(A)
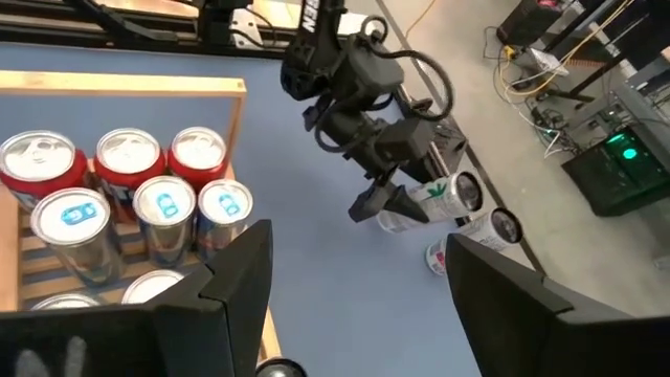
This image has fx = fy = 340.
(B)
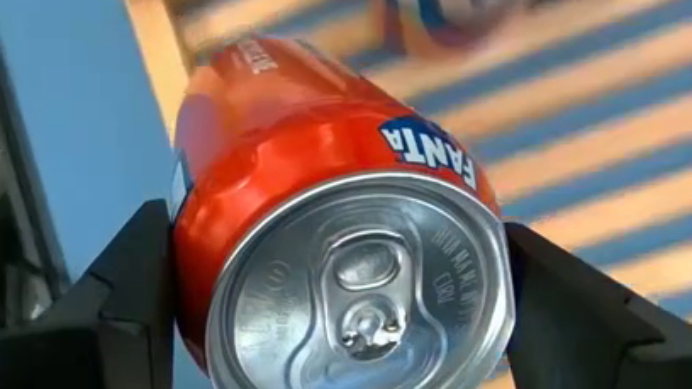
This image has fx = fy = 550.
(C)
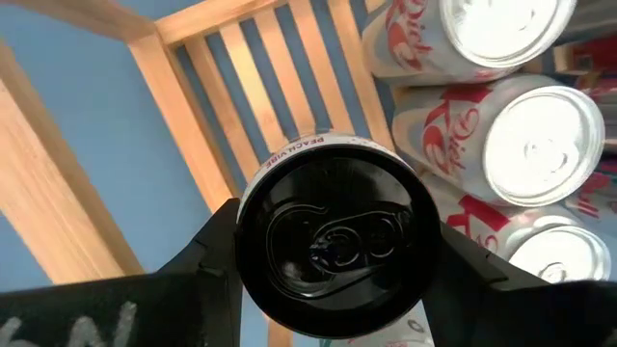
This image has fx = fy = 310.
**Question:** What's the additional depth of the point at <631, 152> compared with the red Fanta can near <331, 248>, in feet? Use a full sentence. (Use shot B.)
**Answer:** From the viewpoint, the point at <631, 152> is farther than the red Fanta can near <331, 248> by approximately 0.5 ft.

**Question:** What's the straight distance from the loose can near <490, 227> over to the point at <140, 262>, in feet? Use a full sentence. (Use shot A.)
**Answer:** Taking depth into account, the loose can near <490, 227> and the point at <140, 262> are 1.5 ft apart.

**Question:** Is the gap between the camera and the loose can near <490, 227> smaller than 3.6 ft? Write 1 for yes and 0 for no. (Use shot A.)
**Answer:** 1

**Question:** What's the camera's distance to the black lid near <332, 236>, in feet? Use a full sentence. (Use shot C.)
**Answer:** The estimated depth of the black lid near <332, 236> from the camera is 0.3 ft.

